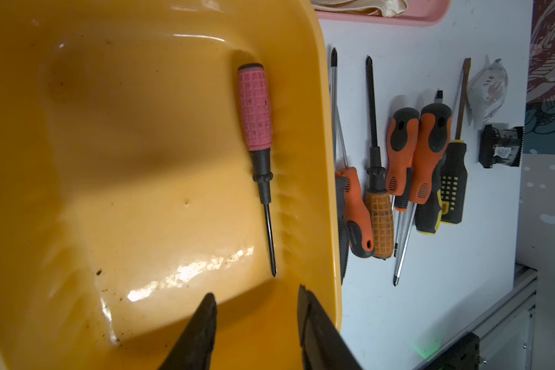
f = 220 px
> Which side of the orange screwdriver near (435, 125), left or right from the camera's view, is farther from the pink-handled screwdriver near (251, 74) for a hand to reach in?
Options: right | left
right
> If a scanner read the photo column by column starting from the left, which would it reach first: the pink-handled screwdriver near (251, 74) or the orange screwdriver near (435, 125)?
Options: the pink-handled screwdriver | the orange screwdriver
the pink-handled screwdriver
> Does the orange screwdriver near (435, 125) fall short of being as far from the camera as the pink-handled screwdriver near (251, 74)?
Options: no | yes
no
